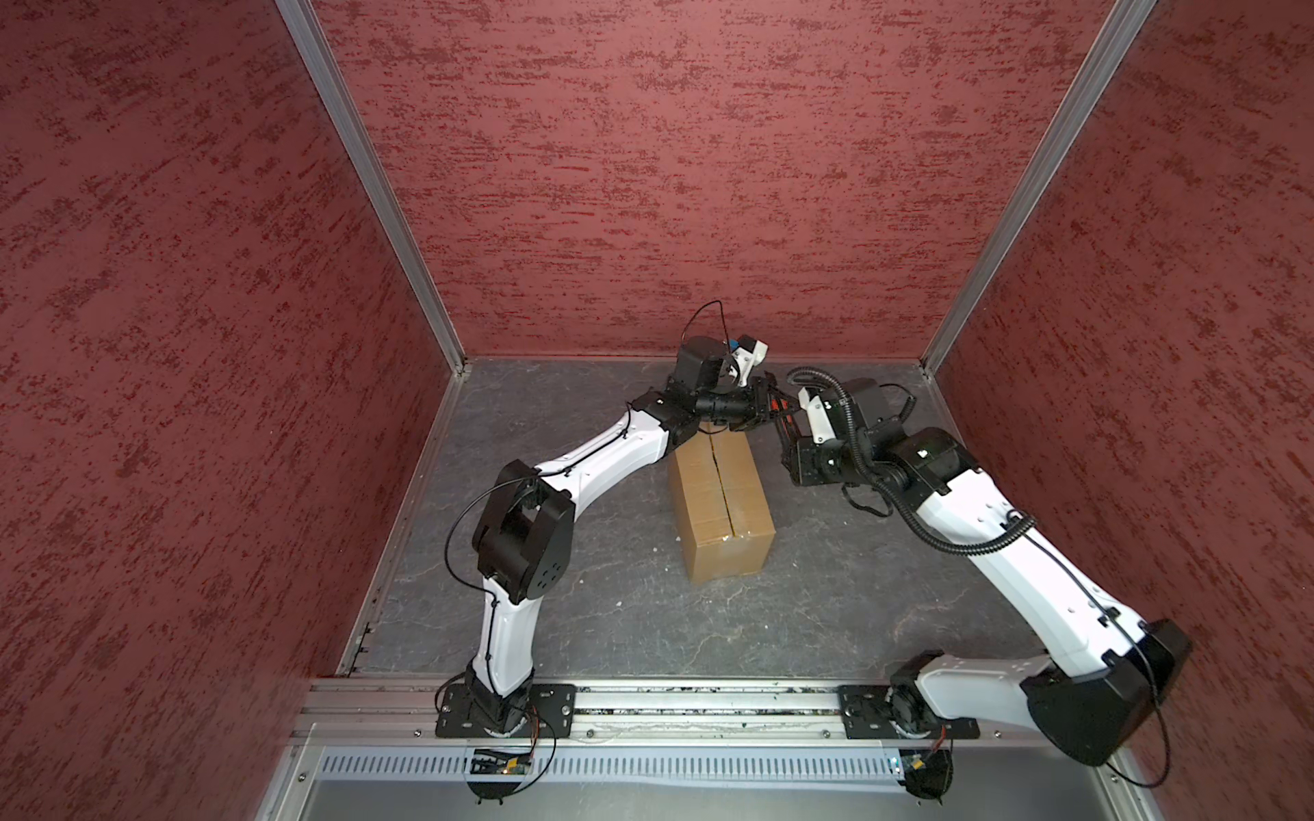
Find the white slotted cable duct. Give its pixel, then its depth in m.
(451, 767), 0.715 m
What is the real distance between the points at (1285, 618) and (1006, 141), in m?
0.77
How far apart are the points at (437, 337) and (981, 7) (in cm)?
118.1
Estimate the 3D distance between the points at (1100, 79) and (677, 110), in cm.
66.4
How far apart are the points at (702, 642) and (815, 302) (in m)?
0.75
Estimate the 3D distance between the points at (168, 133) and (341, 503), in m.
0.55
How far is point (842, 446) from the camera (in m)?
0.61
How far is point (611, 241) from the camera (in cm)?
100.1
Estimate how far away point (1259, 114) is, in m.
0.57
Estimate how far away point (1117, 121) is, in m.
0.76
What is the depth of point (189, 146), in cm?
57.3
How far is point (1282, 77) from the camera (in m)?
0.55
